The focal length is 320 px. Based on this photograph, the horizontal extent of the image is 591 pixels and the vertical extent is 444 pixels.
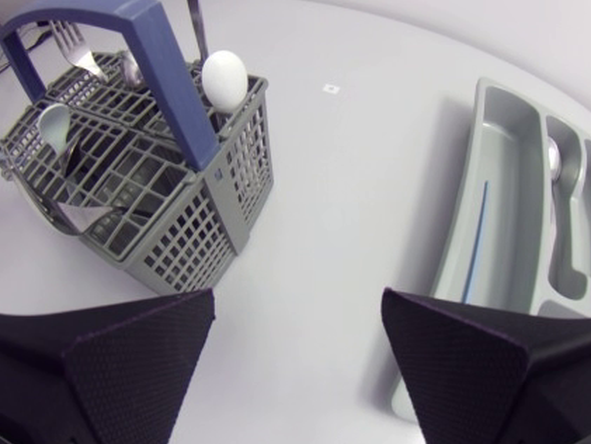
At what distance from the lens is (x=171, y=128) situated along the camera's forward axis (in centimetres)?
13.8

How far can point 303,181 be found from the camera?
0.302m

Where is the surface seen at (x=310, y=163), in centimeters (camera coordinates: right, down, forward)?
(1.5, -5.8, 31.3)

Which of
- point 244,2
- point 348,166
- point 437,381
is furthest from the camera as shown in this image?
point 244,2

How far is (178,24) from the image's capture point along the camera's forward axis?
49.2 centimetres

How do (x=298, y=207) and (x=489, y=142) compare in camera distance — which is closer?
(x=298, y=207)

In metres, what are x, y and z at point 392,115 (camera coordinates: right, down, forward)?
(0.113, -0.123, 0.346)

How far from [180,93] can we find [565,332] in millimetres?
152

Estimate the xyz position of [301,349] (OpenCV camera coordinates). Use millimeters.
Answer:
(4, 96, 228)

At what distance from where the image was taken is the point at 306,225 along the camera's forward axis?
0.916 ft

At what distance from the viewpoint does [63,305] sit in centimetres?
24.3

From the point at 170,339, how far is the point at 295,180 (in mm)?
242

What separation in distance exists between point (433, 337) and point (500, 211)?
0.271m

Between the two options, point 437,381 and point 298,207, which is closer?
point 437,381

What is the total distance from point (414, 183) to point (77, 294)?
347mm

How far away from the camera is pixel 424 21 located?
467mm

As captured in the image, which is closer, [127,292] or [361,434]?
[361,434]

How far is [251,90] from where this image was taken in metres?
0.187

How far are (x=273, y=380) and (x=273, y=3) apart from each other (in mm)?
617

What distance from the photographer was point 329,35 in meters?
0.441

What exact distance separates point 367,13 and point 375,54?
0.157 metres

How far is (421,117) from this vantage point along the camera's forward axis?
345mm

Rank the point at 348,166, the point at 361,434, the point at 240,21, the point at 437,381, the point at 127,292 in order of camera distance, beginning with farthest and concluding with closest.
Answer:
1. the point at 240,21
2. the point at 348,166
3. the point at 127,292
4. the point at 361,434
5. the point at 437,381
